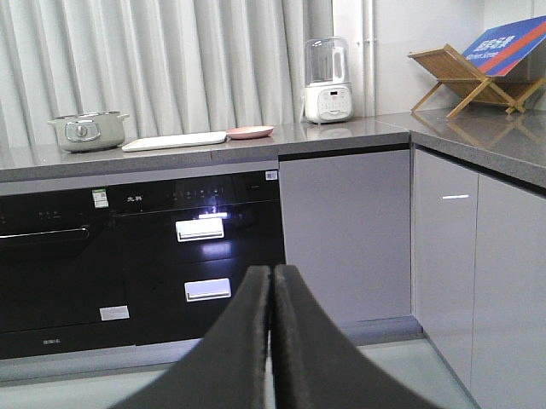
Input: I want to know how far the wooden rack at 465,78 is from the camera.
(A) 1.69m
(B) 2.76m
Output: A
Input: What's the distance to pixel 266,254 from the camera position?
(A) 1.55m
(B) 0.91m
Output: A
Input: How far does pixel 266,124 lie from the point of view of this shot?
(A) 1.00m
(B) 2.06m
(C) 4.26m
Output: B
Input: Where along the depth axis is pixel 358,72, counting from the camera?
(A) 1.99m
(B) 1.08m
Output: A
Input: Guess how far pixel 291,102 is from the lens.
(A) 6.39m
(B) 3.60m
(C) 1.14m
(D) 2.02m
Output: D
Input: Guess how far pixel 220,56 is from the lens.
(A) 4.10m
(B) 18.47m
(C) 8.71m
(D) 1.93m
Output: D
